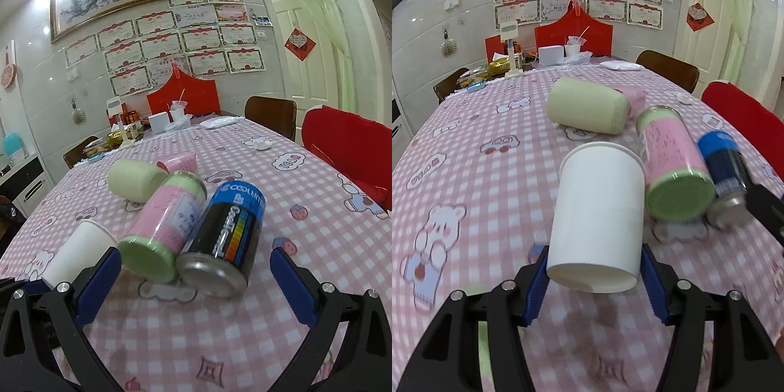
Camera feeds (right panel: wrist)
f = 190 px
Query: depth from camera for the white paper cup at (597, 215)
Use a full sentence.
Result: The distance between the camera and the white paper cup at (597, 215) comes out to 95 millimeters.
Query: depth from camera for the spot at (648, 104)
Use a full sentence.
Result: The distance between the camera and the spot at (648, 104) comes out to 360 millimeters.
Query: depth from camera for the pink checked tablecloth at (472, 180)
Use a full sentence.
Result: The distance between the camera and the pink checked tablecloth at (472, 180) comes out to 210 millimeters.
